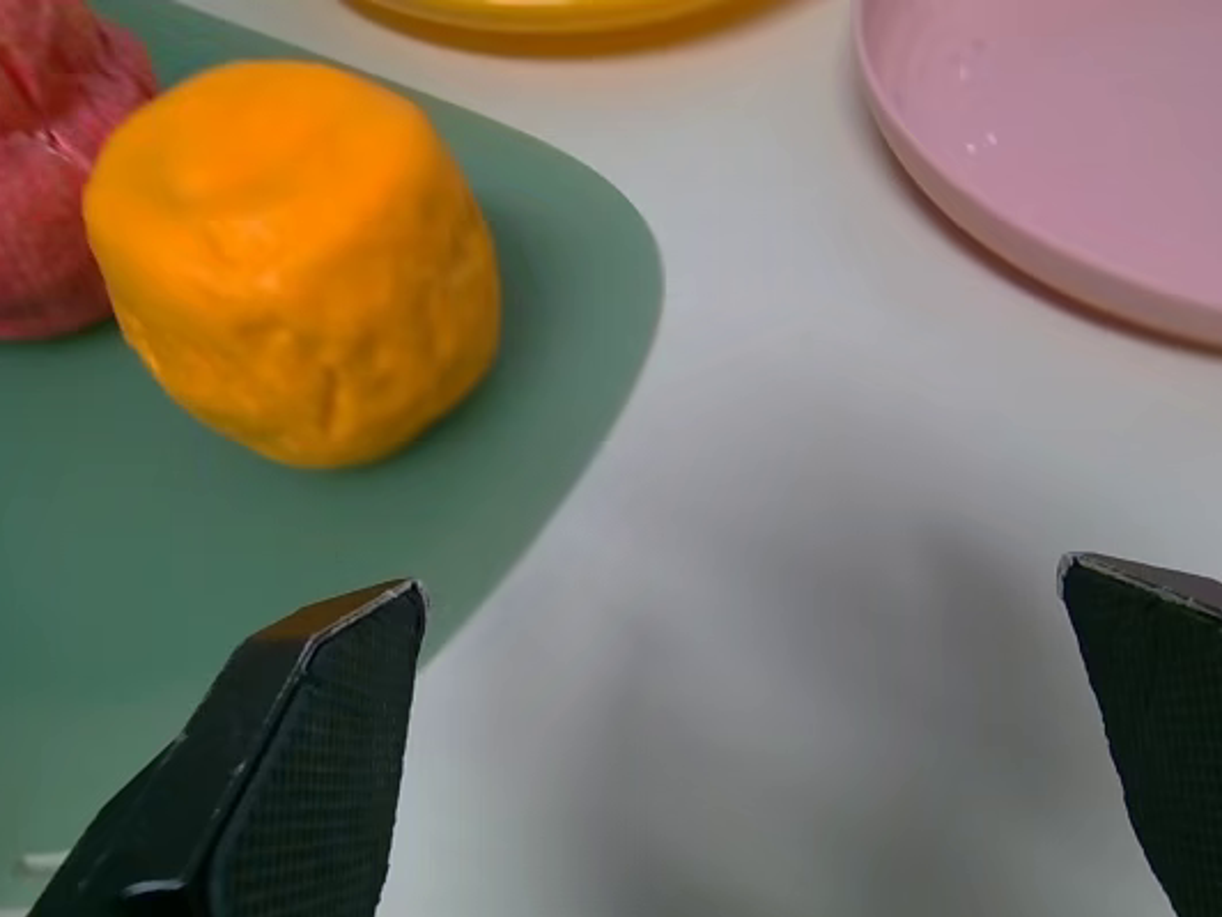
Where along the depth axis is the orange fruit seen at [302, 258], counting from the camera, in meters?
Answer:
0.135 m
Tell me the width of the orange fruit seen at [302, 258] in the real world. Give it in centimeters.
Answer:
6.4 cm
